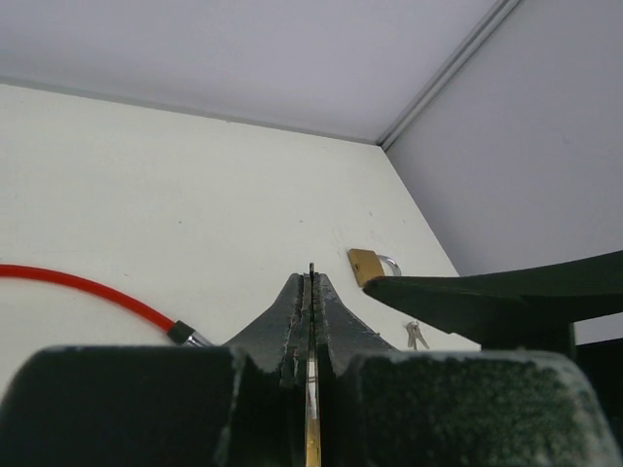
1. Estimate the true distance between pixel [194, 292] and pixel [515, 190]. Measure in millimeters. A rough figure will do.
614 mm
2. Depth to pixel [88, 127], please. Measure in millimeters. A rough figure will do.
513 mm
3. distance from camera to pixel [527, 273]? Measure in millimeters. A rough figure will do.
170 mm
